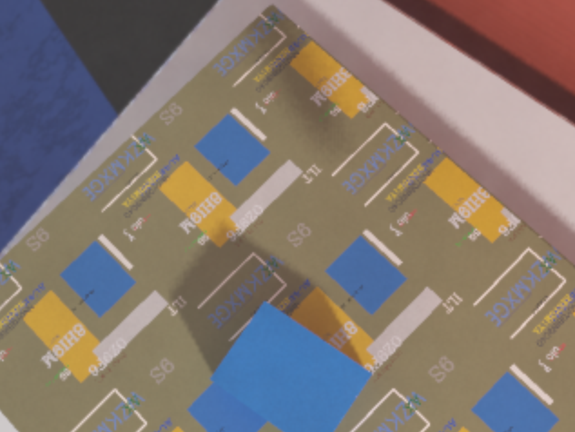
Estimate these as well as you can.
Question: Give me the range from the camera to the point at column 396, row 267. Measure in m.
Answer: 0.207 m

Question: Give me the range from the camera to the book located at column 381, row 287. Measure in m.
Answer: 0.205 m

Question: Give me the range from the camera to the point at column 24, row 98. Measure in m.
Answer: 0.726 m

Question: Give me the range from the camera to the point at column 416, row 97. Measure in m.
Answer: 0.244 m

